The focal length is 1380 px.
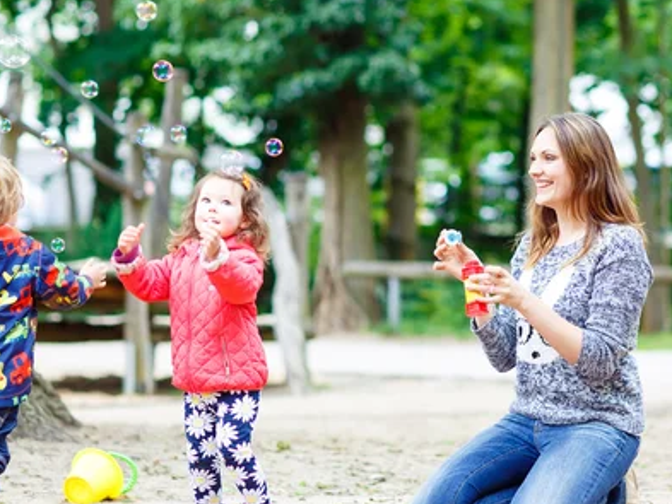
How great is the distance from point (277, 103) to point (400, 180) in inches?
131

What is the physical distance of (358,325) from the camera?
1920cm

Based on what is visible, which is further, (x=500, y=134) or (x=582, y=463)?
(x=500, y=134)

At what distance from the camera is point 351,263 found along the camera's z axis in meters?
19.3

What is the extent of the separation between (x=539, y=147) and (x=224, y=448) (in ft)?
4.45

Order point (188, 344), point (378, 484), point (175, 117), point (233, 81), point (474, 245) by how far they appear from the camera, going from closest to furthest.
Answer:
point (188, 344) → point (378, 484) → point (175, 117) → point (233, 81) → point (474, 245)

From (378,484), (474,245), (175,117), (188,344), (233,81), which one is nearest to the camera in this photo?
(188,344)

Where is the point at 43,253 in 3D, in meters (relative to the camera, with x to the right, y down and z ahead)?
(-0.88, 0.01, 4.14)

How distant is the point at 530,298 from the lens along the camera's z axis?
3844 millimetres

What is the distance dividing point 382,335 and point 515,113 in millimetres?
8188

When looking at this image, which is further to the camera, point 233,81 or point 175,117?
point 233,81

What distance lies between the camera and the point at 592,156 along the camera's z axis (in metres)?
4.31

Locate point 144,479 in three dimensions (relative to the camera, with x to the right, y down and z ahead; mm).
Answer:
(-771, 916, 5535)

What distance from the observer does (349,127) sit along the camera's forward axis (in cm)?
1928

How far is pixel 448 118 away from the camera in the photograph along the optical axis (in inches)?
1066

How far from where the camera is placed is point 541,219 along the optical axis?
4528mm

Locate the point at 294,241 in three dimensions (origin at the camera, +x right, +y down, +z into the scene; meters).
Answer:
(-0.39, -0.10, 13.21)

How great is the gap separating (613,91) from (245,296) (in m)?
21.5

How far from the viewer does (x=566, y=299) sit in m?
4.26

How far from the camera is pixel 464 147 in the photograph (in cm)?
2728

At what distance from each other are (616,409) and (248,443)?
3.69ft

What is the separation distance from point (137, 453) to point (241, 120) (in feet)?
47.5
